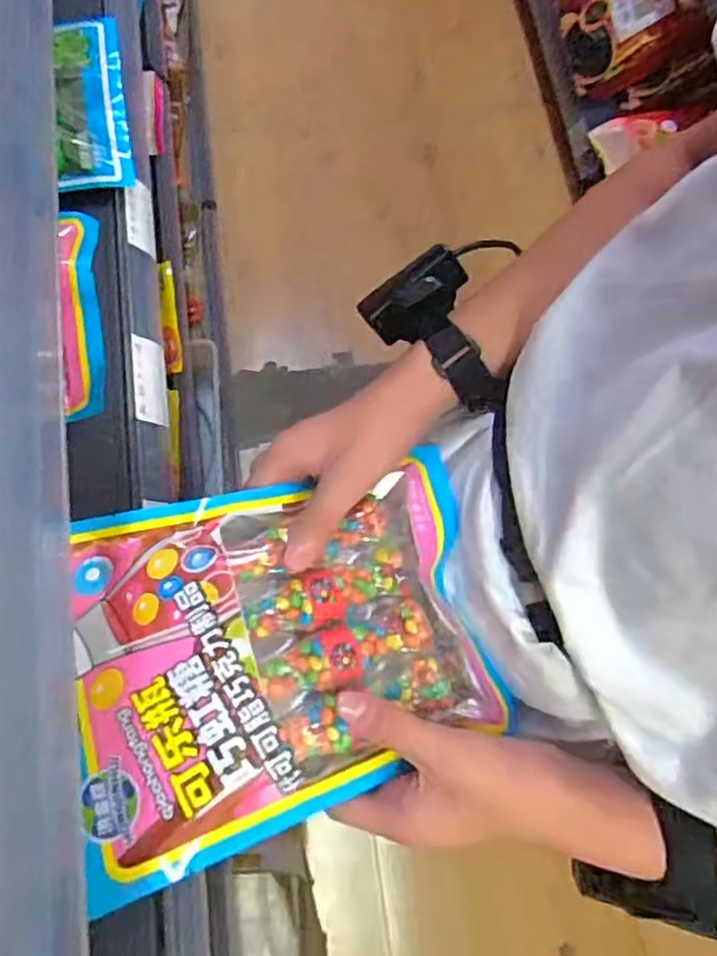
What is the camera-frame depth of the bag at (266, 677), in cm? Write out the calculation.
Edge pixels: (79, 795), (513, 700)
Actual size across the view ~ 25.5 cm
Apparent size = sqrt((513 - 79)**2 + (795 - 700)**2) = 444 px
Focal length ~ 690 px
Depth = focal length * actual size / apparent size = 690 * 25.5 / 444 = 39.6 cm
